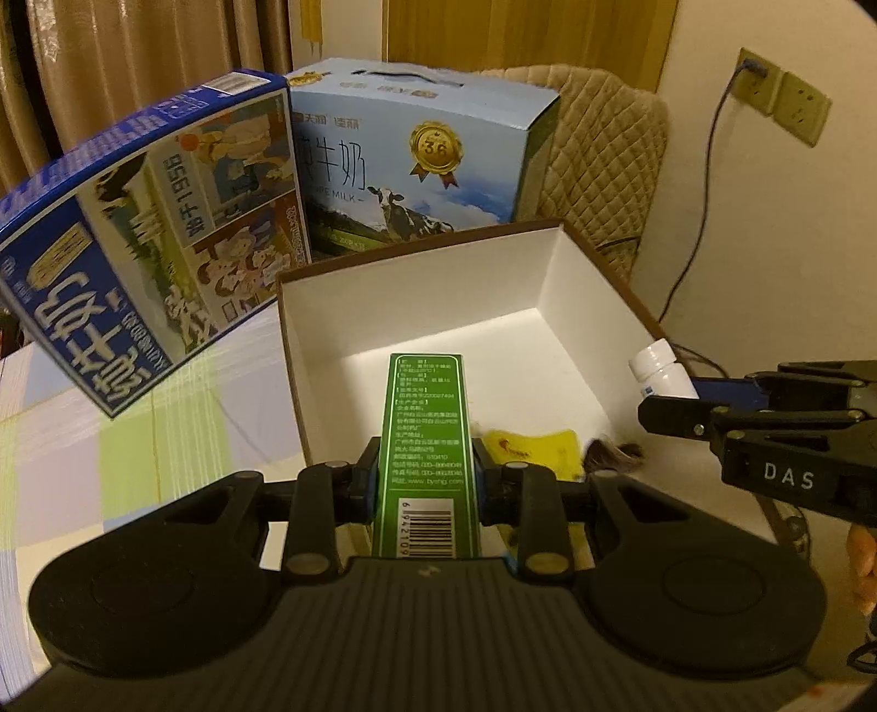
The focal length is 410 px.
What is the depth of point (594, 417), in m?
0.35
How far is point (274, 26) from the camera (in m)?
0.80
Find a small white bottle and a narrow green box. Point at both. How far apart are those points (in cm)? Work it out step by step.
Small white bottle: pixel (656, 367), depth ≈ 18.1 cm
Narrow green box: pixel (427, 510), depth ≈ 11.2 cm
Difference in the image plane ≈ 11.9 cm
Depth difference = 18.1 - 11.2 = 6.9 cm
Distance = sqrt(difference in the image plane^2 + depth difference^2) = sqrt(11.9^2 + 6.9^2) = 13.8 cm
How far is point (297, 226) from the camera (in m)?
0.38
